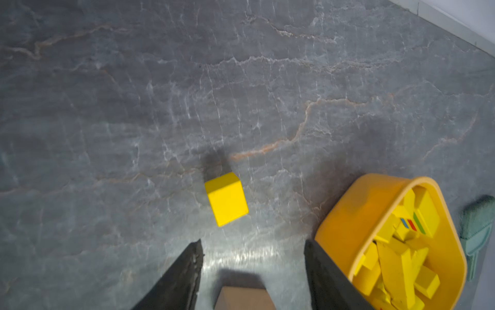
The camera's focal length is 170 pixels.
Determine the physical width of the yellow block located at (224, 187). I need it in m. Best guess: 0.029 m.
